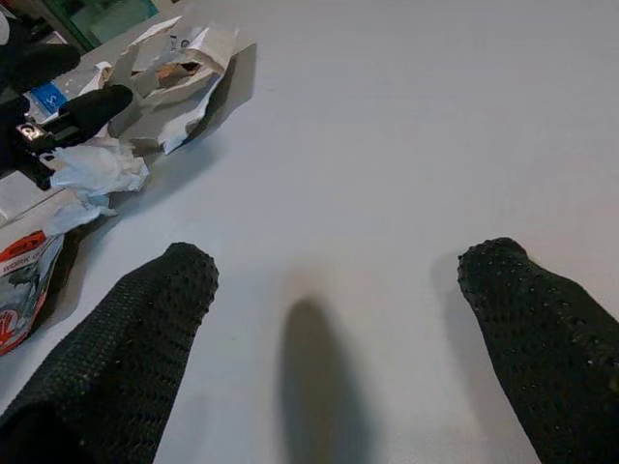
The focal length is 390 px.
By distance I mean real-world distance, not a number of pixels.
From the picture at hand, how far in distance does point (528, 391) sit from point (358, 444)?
0.142ft

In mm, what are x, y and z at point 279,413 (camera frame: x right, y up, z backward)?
(-8, -52, -110)

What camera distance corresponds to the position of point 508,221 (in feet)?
0.385

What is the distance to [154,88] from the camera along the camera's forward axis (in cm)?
32.4

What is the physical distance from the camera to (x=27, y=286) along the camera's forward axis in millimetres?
219

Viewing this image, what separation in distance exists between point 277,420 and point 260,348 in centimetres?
2.4

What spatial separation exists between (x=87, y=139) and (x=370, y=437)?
24.3cm

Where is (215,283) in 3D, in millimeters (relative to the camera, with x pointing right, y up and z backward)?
(-24, -14, -101)

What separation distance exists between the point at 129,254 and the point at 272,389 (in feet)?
0.452

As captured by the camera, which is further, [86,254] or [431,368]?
[86,254]

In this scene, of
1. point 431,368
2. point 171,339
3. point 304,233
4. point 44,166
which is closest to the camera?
point 171,339

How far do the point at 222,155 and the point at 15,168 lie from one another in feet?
0.416

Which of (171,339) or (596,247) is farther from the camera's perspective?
(596,247)

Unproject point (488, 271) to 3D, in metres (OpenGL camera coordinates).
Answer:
(0.040, -0.009, -0.085)

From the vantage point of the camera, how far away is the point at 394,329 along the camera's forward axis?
10.9cm

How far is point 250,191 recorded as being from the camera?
0.191 metres

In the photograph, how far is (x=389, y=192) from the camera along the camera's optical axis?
0.473 ft

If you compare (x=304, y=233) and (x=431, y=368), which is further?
(x=304, y=233)

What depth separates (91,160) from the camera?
235mm

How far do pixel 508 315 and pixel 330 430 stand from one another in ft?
0.176

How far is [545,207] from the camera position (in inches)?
4.50

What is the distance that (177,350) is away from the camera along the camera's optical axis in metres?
0.078

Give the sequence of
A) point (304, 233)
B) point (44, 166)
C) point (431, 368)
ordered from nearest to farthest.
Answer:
point (431, 368), point (304, 233), point (44, 166)
